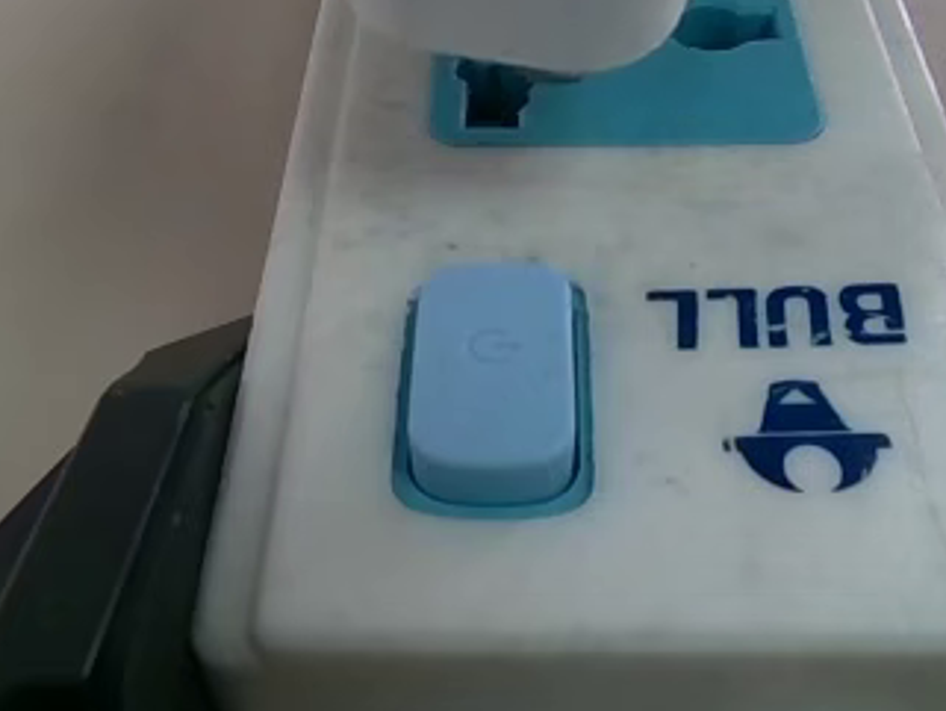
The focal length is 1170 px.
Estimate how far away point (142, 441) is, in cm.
7.8
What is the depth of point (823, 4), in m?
0.114
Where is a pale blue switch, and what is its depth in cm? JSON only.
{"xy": [490, 420], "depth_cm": 7.7}
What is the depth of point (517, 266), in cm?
8.6
